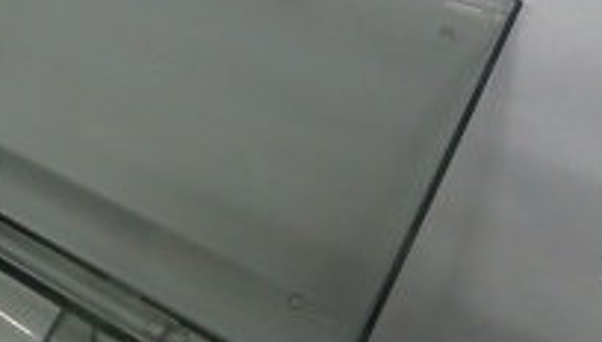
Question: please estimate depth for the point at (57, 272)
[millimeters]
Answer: The camera is 124 millimeters from the point at (57, 272).

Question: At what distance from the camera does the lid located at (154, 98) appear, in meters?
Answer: It's 0.187 meters away.

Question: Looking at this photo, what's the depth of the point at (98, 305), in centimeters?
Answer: Its depth is about 12.0 centimeters.

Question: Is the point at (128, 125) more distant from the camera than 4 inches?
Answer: yes

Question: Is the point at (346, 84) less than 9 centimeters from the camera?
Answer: no

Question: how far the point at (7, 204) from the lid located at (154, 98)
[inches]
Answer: The distance is about 2.1 inches.

